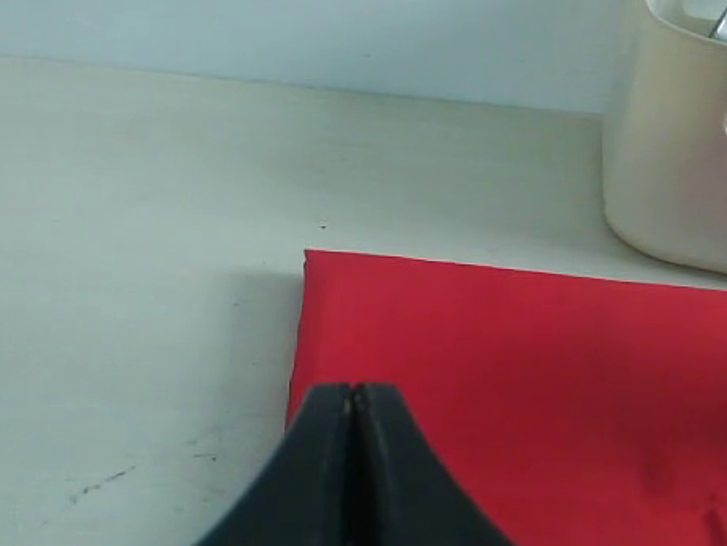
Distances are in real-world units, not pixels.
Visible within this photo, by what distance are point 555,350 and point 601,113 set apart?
342 millimetres

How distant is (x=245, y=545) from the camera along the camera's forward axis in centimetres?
7.4

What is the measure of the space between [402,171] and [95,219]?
8.49 inches

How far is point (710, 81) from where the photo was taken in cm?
42.0

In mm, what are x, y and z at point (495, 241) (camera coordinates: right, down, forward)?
(85, -20, 502)

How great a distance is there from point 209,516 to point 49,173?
0.30m

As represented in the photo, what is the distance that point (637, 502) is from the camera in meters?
0.33

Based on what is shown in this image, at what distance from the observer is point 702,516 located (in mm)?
330

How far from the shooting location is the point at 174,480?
13.12 inches

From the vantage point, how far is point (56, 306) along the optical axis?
0.42 m

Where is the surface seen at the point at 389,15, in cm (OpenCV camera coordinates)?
(2.1, -21.2, 63.1)

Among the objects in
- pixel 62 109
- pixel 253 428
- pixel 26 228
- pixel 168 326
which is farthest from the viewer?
pixel 62 109

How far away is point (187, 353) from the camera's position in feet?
1.30

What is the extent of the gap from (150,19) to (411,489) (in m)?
0.64

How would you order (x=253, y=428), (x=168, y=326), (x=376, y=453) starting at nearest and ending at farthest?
1. (x=376, y=453)
2. (x=253, y=428)
3. (x=168, y=326)

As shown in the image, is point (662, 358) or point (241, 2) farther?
point (241, 2)

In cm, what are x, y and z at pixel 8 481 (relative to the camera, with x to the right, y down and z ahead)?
(-14.7, 8.6, 32.7)

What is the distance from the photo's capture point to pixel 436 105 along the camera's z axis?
2.181 feet

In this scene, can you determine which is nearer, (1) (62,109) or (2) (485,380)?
(2) (485,380)

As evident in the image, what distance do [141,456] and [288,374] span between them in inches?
3.18

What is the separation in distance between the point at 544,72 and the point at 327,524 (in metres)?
0.62

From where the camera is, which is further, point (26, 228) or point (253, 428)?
point (26, 228)

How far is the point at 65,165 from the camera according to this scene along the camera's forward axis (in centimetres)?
53.5
